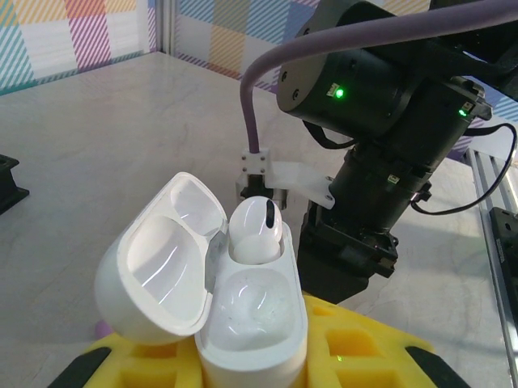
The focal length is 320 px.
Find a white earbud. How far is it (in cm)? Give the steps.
Position in the image: (256, 229)
Endpoints: (228, 230), (282, 230)
Span in pixels = 282 - 228 = 54 px
Real span ~ 1.4 cm
Depth = focal length * real span / span in pixels = 320 * 1.4 / 54 = 8.3 cm
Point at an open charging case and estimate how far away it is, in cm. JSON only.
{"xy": [243, 319], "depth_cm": 6.0}
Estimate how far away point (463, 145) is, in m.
0.641
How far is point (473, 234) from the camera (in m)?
0.423
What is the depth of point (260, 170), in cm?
23.1
